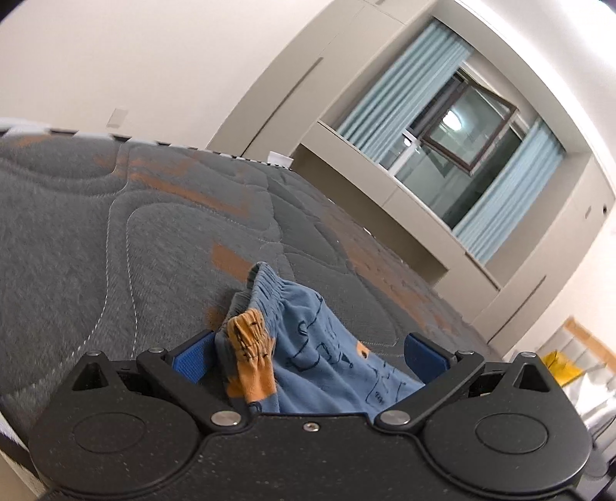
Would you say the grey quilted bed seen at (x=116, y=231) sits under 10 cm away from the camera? No.
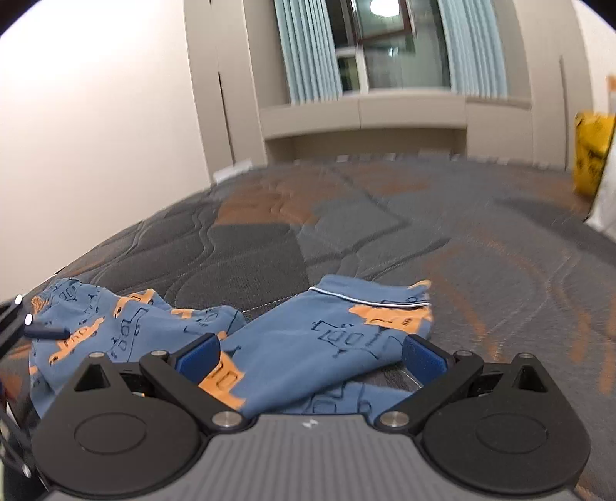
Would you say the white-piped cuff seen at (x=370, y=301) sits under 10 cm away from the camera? No.
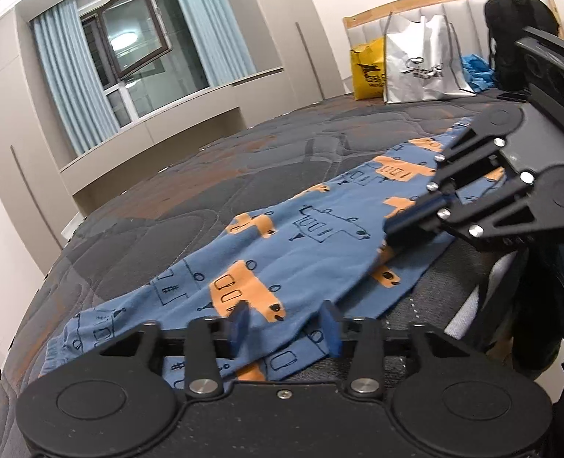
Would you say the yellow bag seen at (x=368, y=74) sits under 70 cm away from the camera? No.
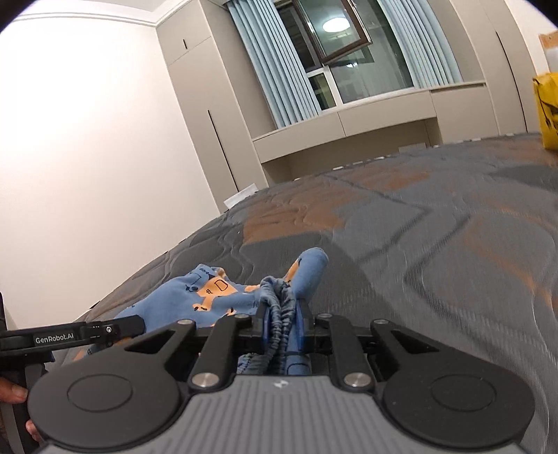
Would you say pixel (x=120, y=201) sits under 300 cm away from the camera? Yes.
